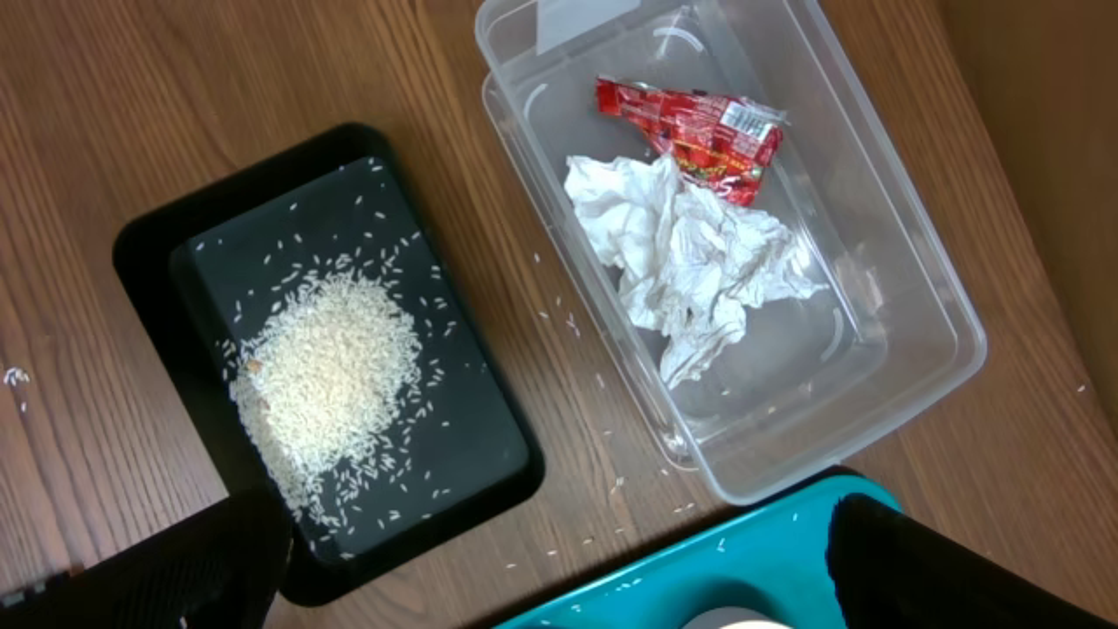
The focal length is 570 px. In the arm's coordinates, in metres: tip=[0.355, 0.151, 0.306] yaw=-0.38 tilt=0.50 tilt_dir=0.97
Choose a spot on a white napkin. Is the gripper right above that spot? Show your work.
White napkin: pixel (701, 250)
Spot straight below the gripper: (508, 378)
Offset right in the picture ~ 0.127 m
Offset up in the picture ~ 0.089 m
Picture right, in the arm's axes = (cos(yaw), sin(yaw)) = (cos(-0.38), sin(-0.38)) = (0.929, -0.371)
Picture up, in the arm's axes = (-sin(yaw), cos(yaw)) = (0.371, 0.929)
Move = offset right * picture right + offset up * picture up = 0.127 * (0.929, -0.371) + 0.089 * (0.371, 0.929) = (0.151, 0.036) m
Goal = tip + move = (0.355, 0.151) + (0.151, 0.036) = (0.506, 0.187) m
Length of the move = sqrt(0.151**2 + 0.036**2) = 0.155 m
Lined up (within 0.02 m)? 0.155 >= 0.02, so no
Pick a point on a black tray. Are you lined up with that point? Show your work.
Black tray: pixel (472, 446)
Spot straight below the gripper: (508, 378)
Offset right in the picture ~ -0.025 m
Offset up in the picture ~ -0.048 m
Picture right, in the arm's axes = (cos(yaw), sin(yaw)) = (cos(-0.38), sin(-0.38)) = (0.929, -0.371)
Picture up, in the arm's axes = (-sin(yaw), cos(yaw)) = (0.371, 0.929)
Move = offset right * picture right + offset up * picture up = -0.025 * (0.929, -0.371) + (-0.048) * (0.371, 0.929) = (-0.041, -0.035) m
Goal = tip + move = (0.355, 0.151) + (-0.041, -0.035) = (0.314, 0.116) m
Length of the move = sqrt((-0.041)**2 + (-0.035)**2) = 0.054 m
Lined up (within 0.02 m)? 0.054 >= 0.02, so no
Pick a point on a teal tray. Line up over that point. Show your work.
Teal tray: pixel (752, 565)
Spot straight below the gripper: (508, 378)
Offset right in the picture ~ 0.180 m
Offset up in the picture ~ -0.137 m
Picture right, in the arm's axes = (cos(yaw), sin(yaw)) = (cos(-0.38), sin(-0.38)) = (0.929, -0.371)
Picture up, in the arm's axes = (-sin(yaw), cos(yaw)) = (0.371, 0.929)
Move = offset right * picture right + offset up * picture up = 0.180 * (0.929, -0.371) + (-0.137) * (0.371, 0.929) = (0.116, -0.194) m
Goal = tip + move = (0.355, 0.151) + (0.116, -0.194) = (0.471, -0.043) m
Length of the move = sqrt(0.116**2 + (-0.194)**2) = 0.226 m
Already lined up (within 0.02 m)? 0.226 >= 0.02, so no
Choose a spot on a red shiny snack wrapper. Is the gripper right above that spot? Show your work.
Red shiny snack wrapper: pixel (720, 133)
Spot straight below the gripper: (508, 378)
Offset right in the picture ~ 0.142 m
Offset up in the picture ~ 0.170 m
Picture right, in the arm's axes = (cos(yaw), sin(yaw)) = (cos(-0.38), sin(-0.38)) = (0.929, -0.371)
Picture up, in the arm's axes = (-sin(yaw), cos(yaw)) = (0.371, 0.929)
Move = offset right * picture right + offset up * picture up = 0.142 * (0.929, -0.371) + 0.170 * (0.371, 0.929) = (0.195, 0.105) m
Goal = tip + move = (0.355, 0.151) + (0.195, 0.105) = (0.550, 0.256) m
Length of the move = sqrt(0.195**2 + 0.105**2) = 0.221 m
Lined up (within 0.02 m)? 0.221 >= 0.02, so no
